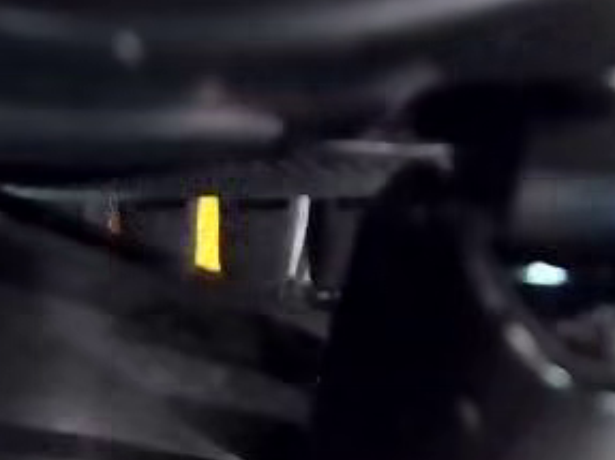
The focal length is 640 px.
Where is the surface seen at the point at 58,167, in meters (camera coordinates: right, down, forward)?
(-0.026, -0.007, 0.066)

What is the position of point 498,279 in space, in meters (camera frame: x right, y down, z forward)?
(0.015, 0.004, 0.054)

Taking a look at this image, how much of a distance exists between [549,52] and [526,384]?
26mm

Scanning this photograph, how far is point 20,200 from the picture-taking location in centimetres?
8.1

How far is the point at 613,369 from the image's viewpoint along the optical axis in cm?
5.1

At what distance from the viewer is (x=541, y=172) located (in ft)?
0.183

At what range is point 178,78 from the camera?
0.053m

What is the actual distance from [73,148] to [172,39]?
0.018 metres

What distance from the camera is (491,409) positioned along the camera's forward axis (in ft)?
0.168

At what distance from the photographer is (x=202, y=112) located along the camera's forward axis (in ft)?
0.184

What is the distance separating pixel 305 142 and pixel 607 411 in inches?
1.28

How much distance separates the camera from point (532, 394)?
4.9 centimetres

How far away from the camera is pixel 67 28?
0.160 feet

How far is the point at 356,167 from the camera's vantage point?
0.070 meters

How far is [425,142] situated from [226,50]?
2.1 cm

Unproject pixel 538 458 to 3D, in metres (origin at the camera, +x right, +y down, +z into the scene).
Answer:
(0.018, 0.018, 0.051)
